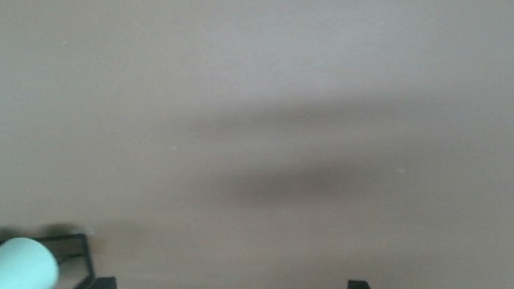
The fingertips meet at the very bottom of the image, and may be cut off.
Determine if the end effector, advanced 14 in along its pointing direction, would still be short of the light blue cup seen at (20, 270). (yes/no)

No.

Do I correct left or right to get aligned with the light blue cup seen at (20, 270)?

Left.

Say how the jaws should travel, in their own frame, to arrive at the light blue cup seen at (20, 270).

9.8 in to the left / 4.1 in down / 9.9 in forward.

